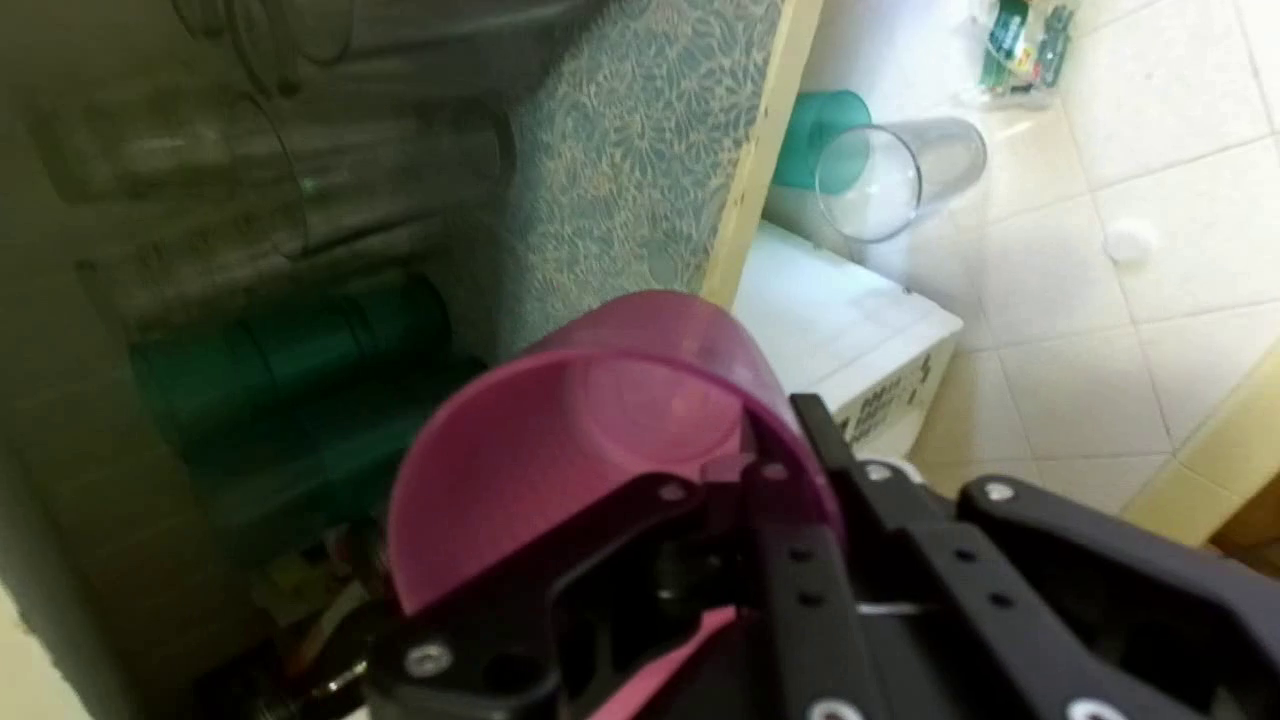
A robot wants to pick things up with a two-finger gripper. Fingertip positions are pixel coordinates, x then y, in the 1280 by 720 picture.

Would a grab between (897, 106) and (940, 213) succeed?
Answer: Yes

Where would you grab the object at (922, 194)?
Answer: [[915, 100], [934, 221]]

